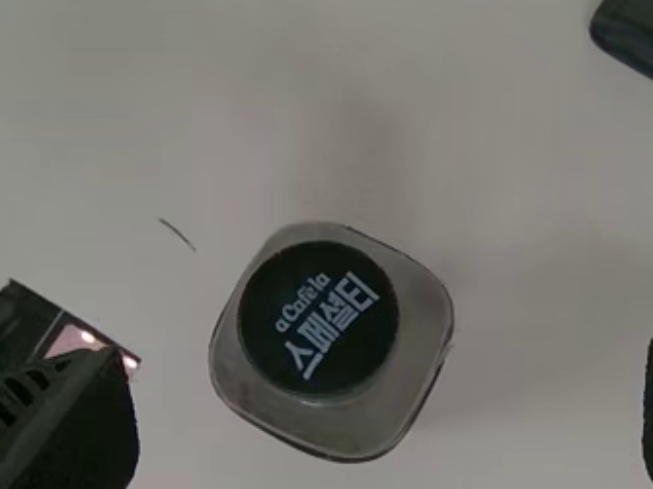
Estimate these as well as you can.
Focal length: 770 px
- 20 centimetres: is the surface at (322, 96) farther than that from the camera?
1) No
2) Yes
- 2) Yes
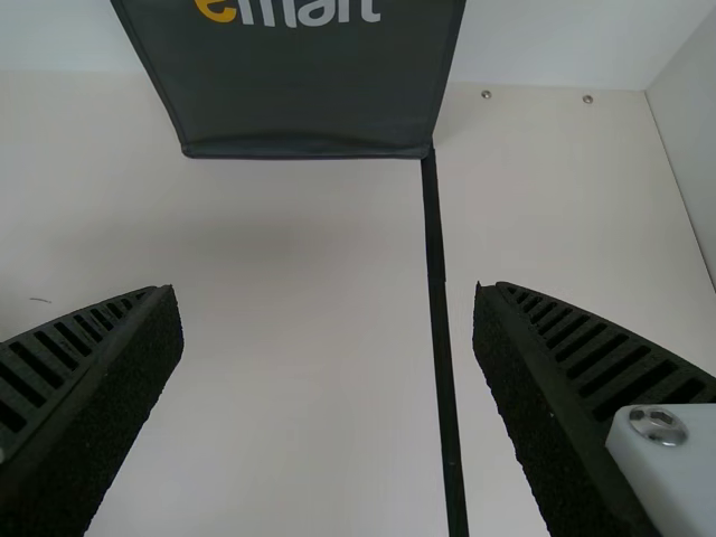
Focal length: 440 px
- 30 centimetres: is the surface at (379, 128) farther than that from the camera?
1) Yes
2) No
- 1) Yes
